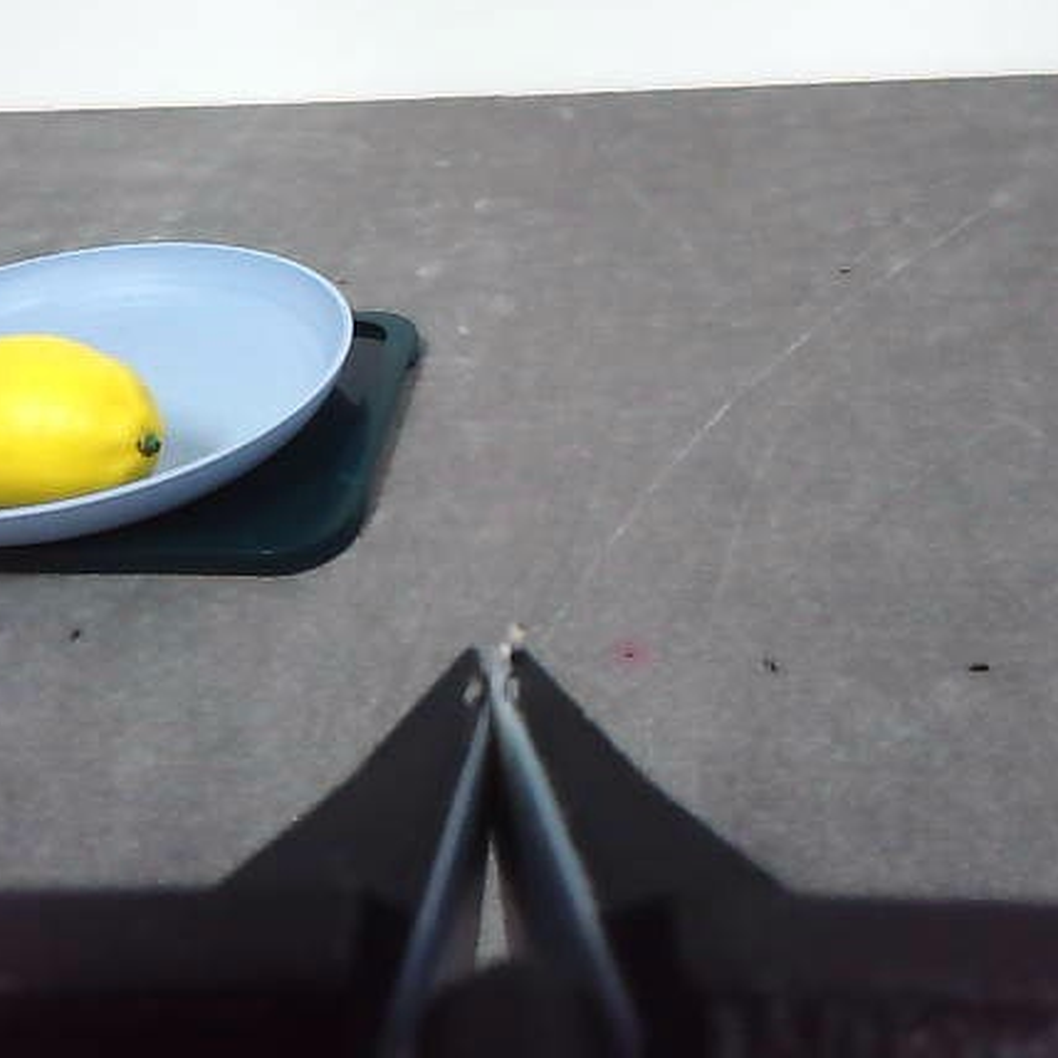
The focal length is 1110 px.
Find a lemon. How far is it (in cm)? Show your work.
Position in the image: (38, 418)
Edges: (25, 336), (49, 500)
Span in pixels = √((49 - 25)² + (500 - 336)²) = 166 px
True span ≈ 5.3 cm
Distance from the camera = focal length × true span / span in pixels = 1110 × 5.3 / 166 = 35.4 cm
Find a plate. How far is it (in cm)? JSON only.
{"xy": [241, 342], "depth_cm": 43.9}
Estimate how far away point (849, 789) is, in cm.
26.2
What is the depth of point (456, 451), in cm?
39.3
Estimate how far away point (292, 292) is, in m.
0.443
